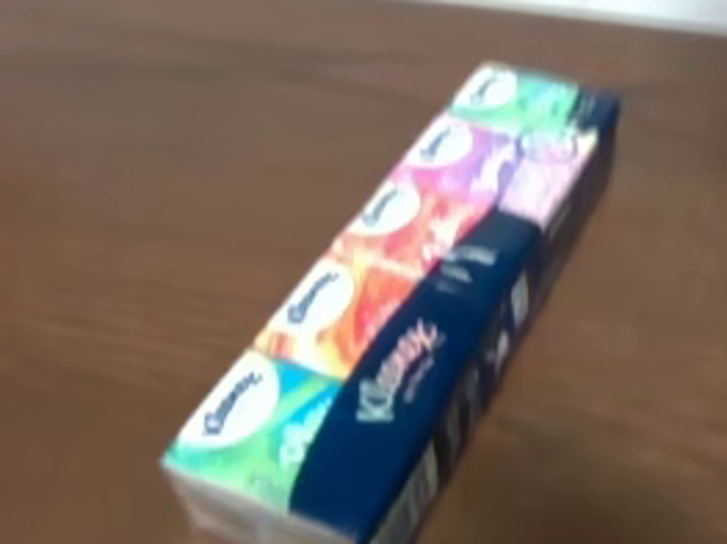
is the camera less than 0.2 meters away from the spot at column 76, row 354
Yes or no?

No.

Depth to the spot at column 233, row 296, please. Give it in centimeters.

42.6 centimeters.

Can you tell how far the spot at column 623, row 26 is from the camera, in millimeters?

580 millimeters.

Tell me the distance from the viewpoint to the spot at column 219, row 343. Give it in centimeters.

40.5 centimeters.

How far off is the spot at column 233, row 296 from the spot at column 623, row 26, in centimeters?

32.6 centimeters.

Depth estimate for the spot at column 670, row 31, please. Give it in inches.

22.6 inches.

